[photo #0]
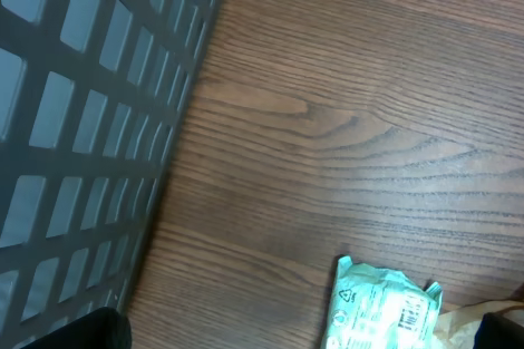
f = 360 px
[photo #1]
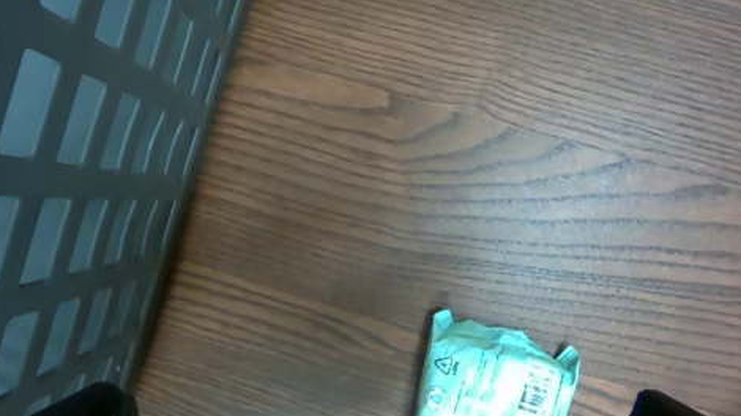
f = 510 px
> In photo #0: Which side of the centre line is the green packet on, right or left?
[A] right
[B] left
A
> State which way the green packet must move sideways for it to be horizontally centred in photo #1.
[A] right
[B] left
B
